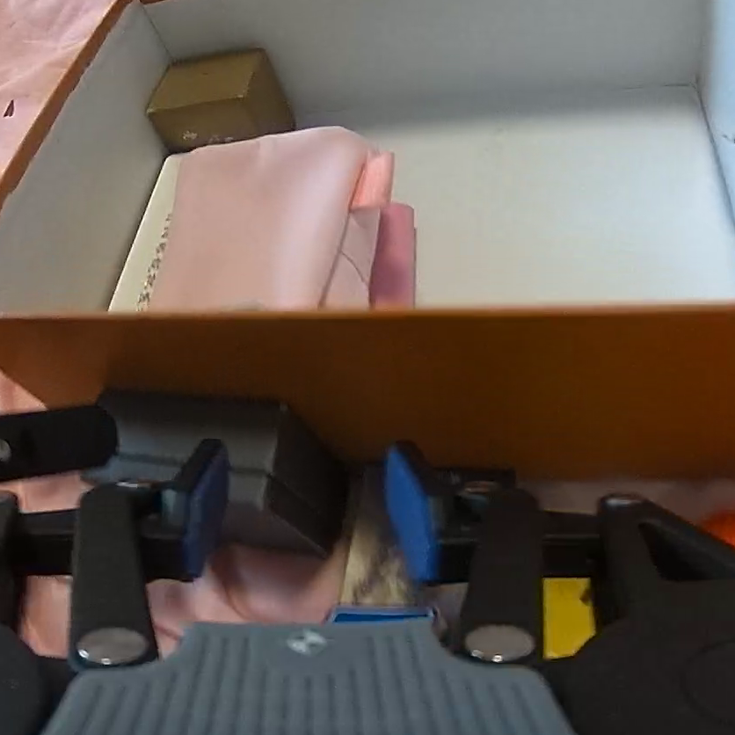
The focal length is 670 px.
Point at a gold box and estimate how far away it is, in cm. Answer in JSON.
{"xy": [221, 98], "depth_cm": 32.5}
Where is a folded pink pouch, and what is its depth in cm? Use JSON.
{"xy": [265, 224], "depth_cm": 25.9}
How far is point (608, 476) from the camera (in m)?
0.219
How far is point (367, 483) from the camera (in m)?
0.236
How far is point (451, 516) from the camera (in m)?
0.095
